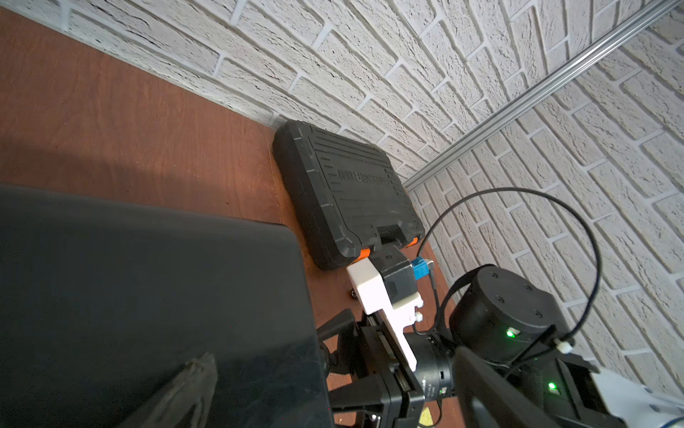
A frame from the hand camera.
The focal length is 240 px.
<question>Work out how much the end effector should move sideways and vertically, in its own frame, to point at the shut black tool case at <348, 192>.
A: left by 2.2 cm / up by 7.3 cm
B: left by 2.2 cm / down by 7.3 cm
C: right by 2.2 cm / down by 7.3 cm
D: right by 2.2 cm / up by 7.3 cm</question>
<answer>C</answer>
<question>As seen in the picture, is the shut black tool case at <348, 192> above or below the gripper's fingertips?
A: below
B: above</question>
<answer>B</answer>
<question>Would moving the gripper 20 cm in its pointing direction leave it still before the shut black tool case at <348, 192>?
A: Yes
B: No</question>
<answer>A</answer>
